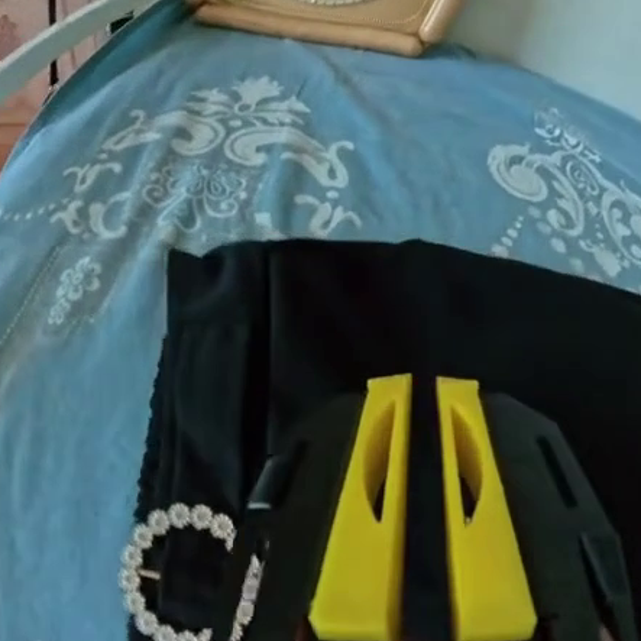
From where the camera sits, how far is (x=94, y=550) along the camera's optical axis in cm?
23.9

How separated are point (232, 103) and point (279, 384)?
1.463 feet

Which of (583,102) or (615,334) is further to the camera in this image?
(583,102)

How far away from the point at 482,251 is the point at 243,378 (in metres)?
0.290

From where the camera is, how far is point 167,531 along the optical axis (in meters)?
0.228

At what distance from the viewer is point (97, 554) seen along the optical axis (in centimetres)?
23.8

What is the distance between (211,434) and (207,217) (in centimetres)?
23.9

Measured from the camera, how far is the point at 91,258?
0.378 m

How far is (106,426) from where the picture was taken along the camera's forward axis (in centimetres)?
29.1

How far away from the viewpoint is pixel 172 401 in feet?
0.920

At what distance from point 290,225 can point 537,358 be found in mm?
270

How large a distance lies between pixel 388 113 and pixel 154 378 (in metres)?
0.461

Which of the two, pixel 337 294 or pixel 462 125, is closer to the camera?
pixel 337 294

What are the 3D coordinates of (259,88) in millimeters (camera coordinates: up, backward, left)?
(337, -562, 102)

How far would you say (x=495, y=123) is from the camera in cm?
57.0

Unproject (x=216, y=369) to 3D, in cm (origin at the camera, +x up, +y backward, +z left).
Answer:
(-3.1, -27.5, 7.1)

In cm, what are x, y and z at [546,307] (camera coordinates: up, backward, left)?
(1.9, -35.2, -21.4)

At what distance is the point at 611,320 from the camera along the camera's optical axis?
36.0 cm

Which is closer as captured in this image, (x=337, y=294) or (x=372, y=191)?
(x=337, y=294)

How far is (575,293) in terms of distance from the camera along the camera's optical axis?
14.58 inches

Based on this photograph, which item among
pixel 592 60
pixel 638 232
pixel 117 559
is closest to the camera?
pixel 117 559

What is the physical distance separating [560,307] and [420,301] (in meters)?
0.155

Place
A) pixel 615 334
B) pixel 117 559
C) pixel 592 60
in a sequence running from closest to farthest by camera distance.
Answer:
1. pixel 117 559
2. pixel 615 334
3. pixel 592 60
